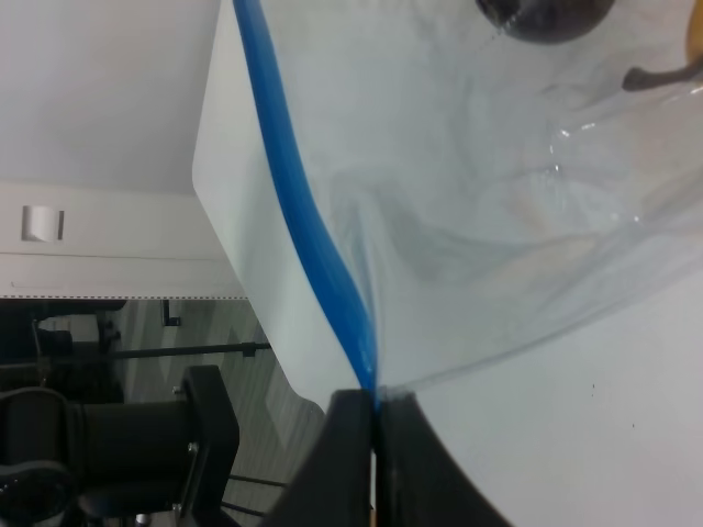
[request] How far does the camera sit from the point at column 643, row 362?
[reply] 9.7 in
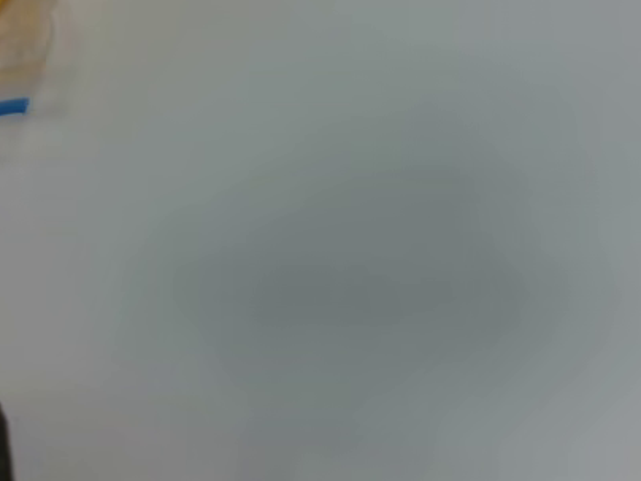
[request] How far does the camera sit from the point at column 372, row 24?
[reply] 17.8 in
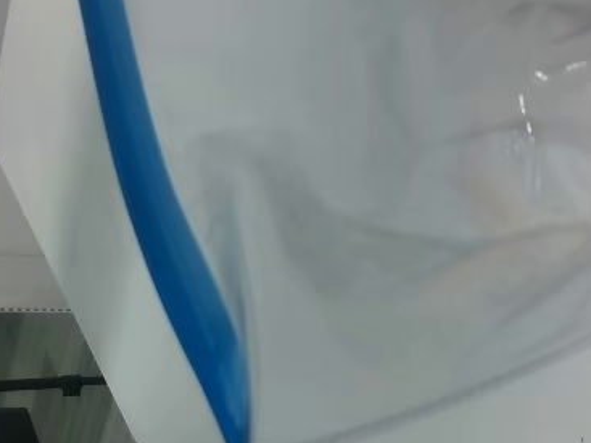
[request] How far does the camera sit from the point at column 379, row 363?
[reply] 13.5 in
